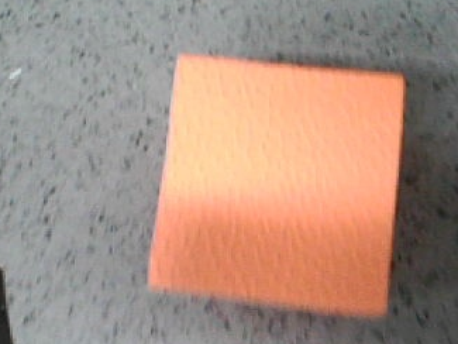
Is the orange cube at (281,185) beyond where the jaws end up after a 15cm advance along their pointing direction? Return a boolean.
False

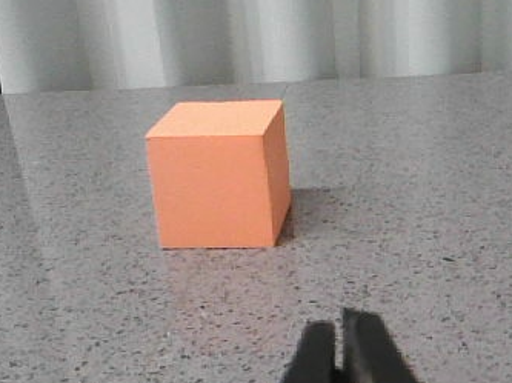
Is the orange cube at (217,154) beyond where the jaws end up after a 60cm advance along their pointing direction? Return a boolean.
False

